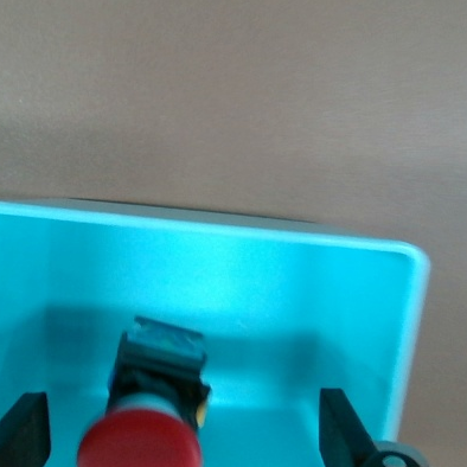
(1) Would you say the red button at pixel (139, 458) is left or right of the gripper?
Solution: left
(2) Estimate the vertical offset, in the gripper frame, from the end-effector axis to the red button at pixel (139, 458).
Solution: down by 0.005 metres
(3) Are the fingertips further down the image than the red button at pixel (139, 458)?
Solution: no
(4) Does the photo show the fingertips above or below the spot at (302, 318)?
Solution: below
